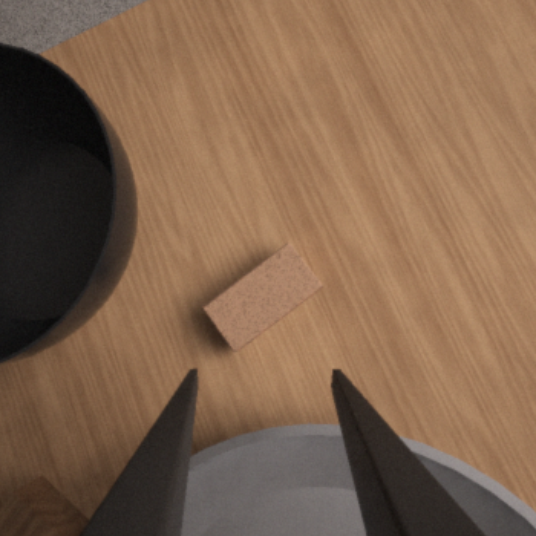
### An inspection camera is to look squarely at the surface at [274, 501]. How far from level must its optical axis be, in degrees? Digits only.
89

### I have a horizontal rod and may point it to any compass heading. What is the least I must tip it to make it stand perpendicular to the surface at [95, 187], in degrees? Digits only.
90

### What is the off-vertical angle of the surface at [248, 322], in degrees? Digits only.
90

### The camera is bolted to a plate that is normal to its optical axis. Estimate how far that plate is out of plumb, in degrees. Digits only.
82

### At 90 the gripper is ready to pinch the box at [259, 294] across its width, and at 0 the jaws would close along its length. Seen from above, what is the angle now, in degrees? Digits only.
37

